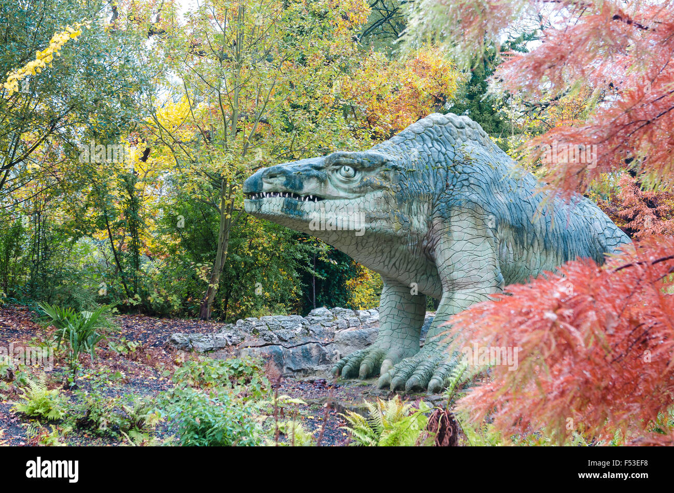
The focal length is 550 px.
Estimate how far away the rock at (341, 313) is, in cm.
835.2
